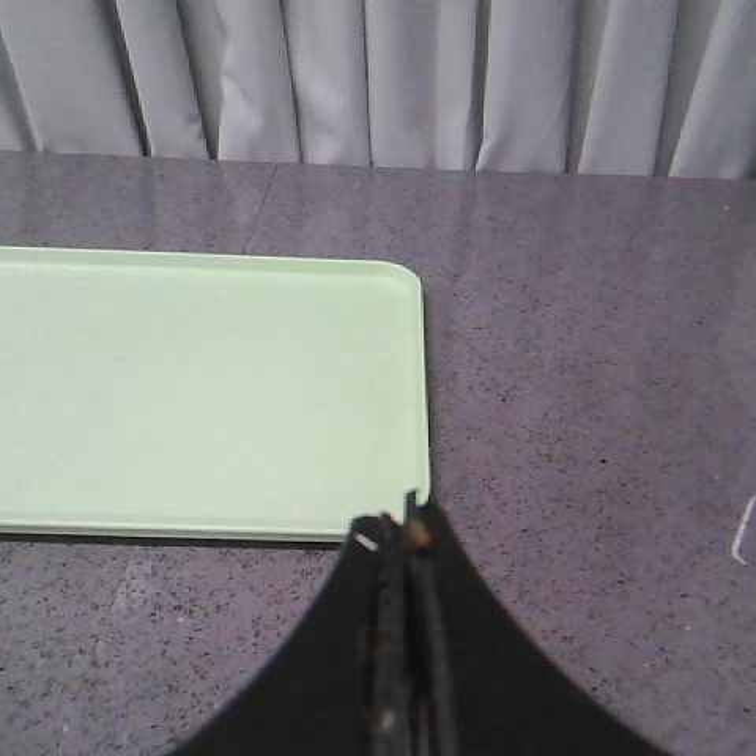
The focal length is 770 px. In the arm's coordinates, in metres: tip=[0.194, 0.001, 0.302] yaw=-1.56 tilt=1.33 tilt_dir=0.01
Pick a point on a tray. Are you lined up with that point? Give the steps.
Tray: at (101, 392)
Where the gripper would land if lowered vertically: below the picture
Error right in the picture ≈ -0.171 m
Error up in the picture ≈ 0.284 m
Picture right, in the arm's axes = (cos(yaw), sin(yaw)) = (cos(-1.56), sin(-1.56)) = (0.011, -1.000)
Picture up, in the arm's axes = (-sin(yaw), cos(yaw)) = (1.000, 0.011)
Move = error right * picture right + error up * picture up = -0.171 * (0.011, -1.000) + 0.284 * (1.000, 0.011) = (0.282, 0.174) m
Goal = tip + move = (0.194, 0.001) + (0.282, 0.174) = (0.476, 0.175) m
Length of the move = sqrt(0.282^2 + 0.174^2) = 0.331 m
Lined up (within 0.02 m)? 0.331 >= 0.02, so no
